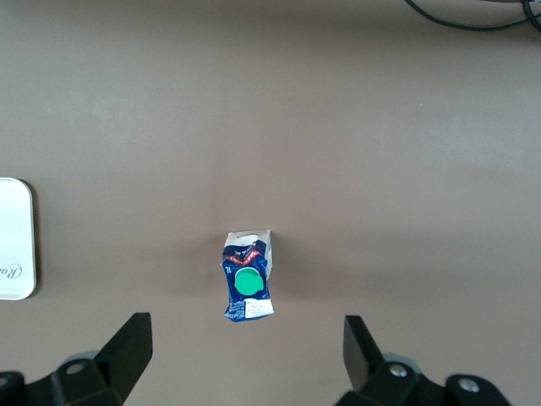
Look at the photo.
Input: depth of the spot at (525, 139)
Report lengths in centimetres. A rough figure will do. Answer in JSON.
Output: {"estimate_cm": 58}
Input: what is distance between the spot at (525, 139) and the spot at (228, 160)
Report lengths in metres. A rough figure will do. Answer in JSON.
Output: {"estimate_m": 0.53}
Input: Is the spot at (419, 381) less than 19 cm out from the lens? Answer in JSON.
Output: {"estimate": true}
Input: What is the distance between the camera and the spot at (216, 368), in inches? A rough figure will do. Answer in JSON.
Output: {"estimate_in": 24}
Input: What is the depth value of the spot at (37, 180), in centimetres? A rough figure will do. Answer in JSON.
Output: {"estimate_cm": 57}
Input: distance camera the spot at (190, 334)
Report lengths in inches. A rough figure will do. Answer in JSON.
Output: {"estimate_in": 24}
